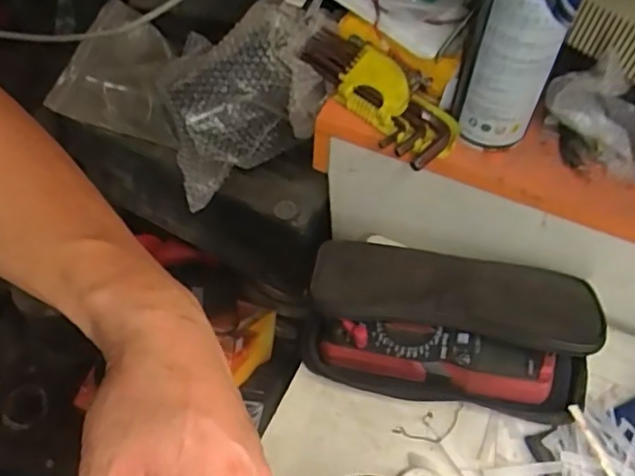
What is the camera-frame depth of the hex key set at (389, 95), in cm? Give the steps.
Opposite edges: (320, 30), (441, 155)
Actual span parallel to the image plane ≈ 15.2 cm
Span in pixels = sqrt((441 - 320)^2 + (155 - 30)^2) = 174 px
Focal length ≈ 600 px
Depth = focal length * actual span / span in pixels = 600 * 15.2 / 174 = 52.4 cm
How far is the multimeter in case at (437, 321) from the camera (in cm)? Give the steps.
Opposite edges: (309, 294), (605, 344)
Actual span parallel to the image plane ≈ 25.4 cm
Span in pixels = sqrt((605 - 309)^2 + (344 - 294)^2) = 300 px
Depth = focal length * actual span / span in pixels = 600 * 25.4 / 300 = 50.8 cm
